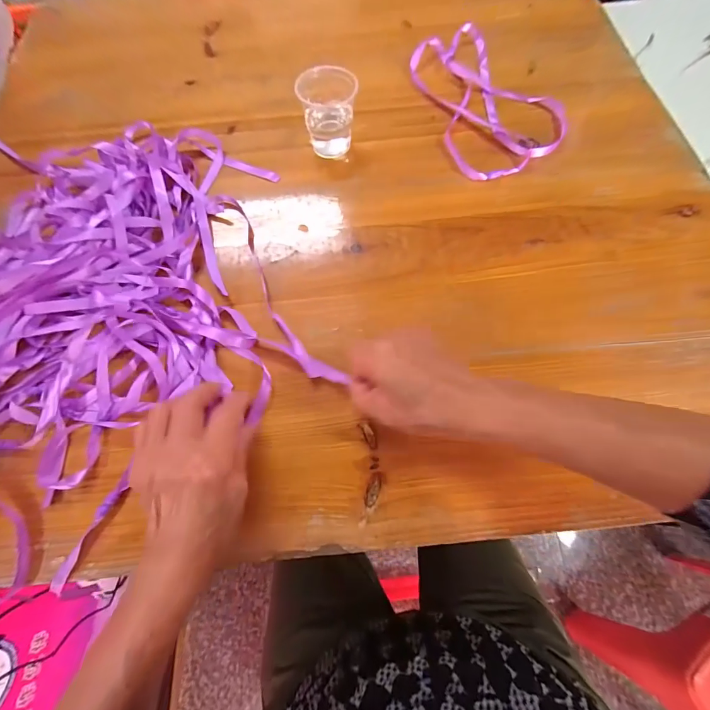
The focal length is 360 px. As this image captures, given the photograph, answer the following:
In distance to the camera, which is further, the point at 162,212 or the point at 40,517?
the point at 162,212

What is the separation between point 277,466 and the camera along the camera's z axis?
305 millimetres

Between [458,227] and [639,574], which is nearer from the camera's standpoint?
[458,227]

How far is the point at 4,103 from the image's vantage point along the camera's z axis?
46.3 centimetres

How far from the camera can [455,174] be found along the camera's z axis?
1.321ft

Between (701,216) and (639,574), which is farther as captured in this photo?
(639,574)

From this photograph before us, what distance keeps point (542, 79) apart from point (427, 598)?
0.71 meters

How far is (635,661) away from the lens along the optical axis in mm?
661

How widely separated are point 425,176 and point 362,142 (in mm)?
91

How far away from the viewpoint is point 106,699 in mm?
213

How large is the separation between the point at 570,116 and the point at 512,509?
45.4 centimetres

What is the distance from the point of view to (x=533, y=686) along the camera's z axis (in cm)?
29.8

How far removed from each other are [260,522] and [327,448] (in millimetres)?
77

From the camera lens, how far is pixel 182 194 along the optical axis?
391mm

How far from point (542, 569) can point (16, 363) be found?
1104 mm

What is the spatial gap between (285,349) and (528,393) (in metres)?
0.20

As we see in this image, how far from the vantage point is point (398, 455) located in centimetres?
29.6

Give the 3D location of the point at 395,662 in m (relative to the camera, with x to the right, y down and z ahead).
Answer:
(0.036, 0.275, 0.322)

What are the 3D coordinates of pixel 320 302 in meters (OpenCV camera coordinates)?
(-0.034, -0.051, 0.349)

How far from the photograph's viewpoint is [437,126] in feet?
1.42

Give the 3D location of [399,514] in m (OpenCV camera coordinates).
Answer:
(0.035, 0.127, 0.285)

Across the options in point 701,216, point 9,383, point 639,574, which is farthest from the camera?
point 639,574

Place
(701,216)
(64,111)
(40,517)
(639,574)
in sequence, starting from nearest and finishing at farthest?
(40,517) → (701,216) → (64,111) → (639,574)
